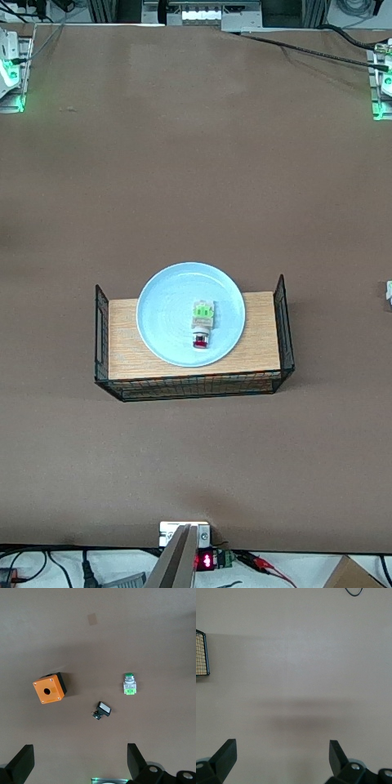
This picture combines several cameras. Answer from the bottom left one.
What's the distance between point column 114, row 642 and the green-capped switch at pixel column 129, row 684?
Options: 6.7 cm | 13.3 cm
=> 13.3 cm
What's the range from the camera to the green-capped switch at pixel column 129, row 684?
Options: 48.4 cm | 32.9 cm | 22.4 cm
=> 48.4 cm
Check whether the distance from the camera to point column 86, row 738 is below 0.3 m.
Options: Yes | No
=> No
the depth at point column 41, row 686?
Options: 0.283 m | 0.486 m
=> 0.486 m
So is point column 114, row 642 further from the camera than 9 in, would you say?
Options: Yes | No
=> Yes
